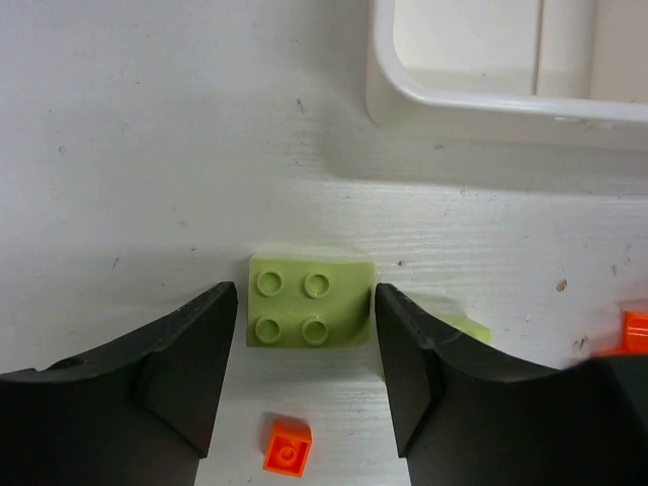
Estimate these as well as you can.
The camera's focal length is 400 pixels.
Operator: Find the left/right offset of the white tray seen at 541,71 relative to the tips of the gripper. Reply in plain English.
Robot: It's 0.091m to the right.
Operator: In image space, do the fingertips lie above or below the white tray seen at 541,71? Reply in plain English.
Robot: In the camera image, the fingertips are below the white tray seen at 541,71.
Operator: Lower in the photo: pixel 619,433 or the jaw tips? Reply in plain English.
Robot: In the photo, pixel 619,433 appears lower than the jaw tips.
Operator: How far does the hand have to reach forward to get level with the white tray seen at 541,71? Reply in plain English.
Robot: 0.070m ahead.
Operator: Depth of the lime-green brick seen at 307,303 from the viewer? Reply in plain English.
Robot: Somewhere near 0.145m.
